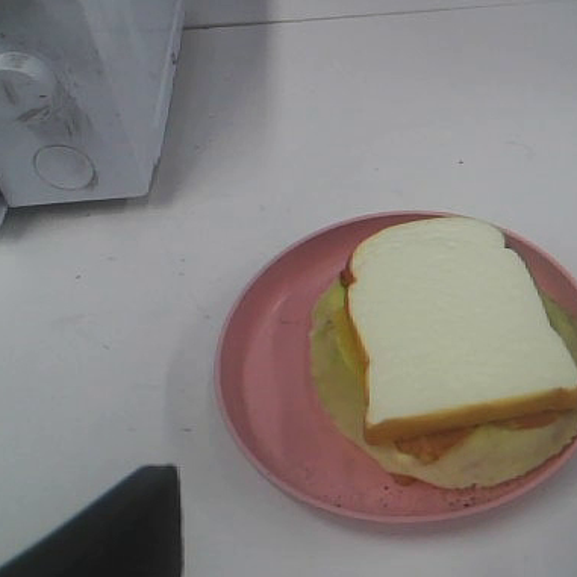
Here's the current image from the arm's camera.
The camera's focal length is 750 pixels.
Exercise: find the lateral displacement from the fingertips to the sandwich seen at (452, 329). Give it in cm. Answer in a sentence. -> It's 3.1 cm to the right.
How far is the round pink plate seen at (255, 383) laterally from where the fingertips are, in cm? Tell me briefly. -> Probably 7.7 cm to the left.
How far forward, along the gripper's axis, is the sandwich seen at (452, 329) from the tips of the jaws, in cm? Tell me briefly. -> 25.9 cm more.
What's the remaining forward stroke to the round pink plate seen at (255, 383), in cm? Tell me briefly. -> Estimated 28.2 cm.
